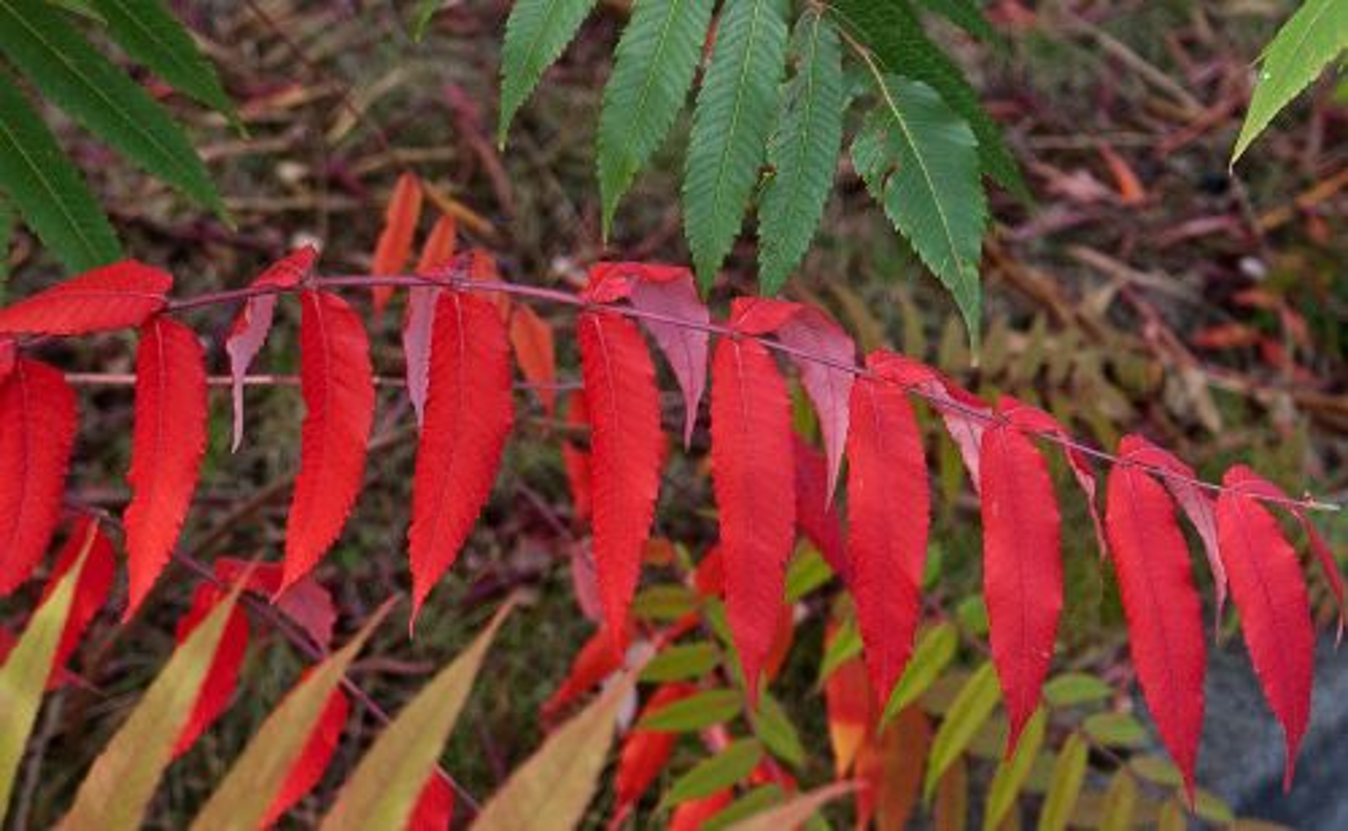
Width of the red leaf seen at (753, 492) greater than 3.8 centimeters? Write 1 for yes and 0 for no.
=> 0
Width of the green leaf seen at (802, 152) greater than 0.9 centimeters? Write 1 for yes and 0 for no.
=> 1
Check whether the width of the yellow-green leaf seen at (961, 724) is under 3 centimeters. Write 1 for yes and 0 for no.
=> 1
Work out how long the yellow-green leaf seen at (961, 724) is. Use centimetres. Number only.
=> 4.8
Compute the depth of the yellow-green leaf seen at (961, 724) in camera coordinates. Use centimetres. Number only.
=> 89.1
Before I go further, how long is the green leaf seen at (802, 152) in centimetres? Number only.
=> 7.9
